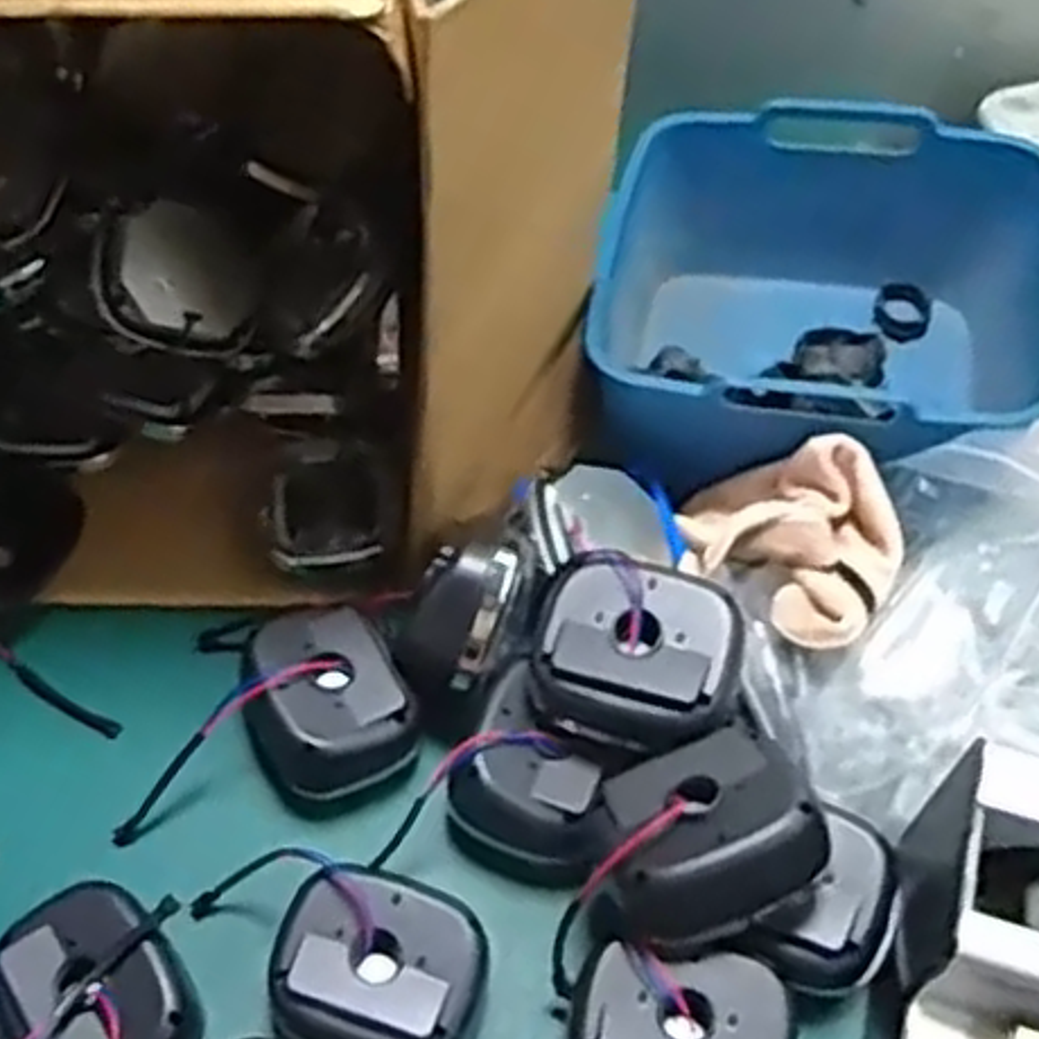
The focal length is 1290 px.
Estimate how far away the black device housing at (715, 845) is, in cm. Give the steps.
Edges: (611, 830), (827, 830)
Real size ≈ 11.6 cm
Apparent size = 827 - 611 = 216 px
Distance from the camera = focal length * real size / apparent size = 1290 * 11.6 / 216 = 69.3 cm
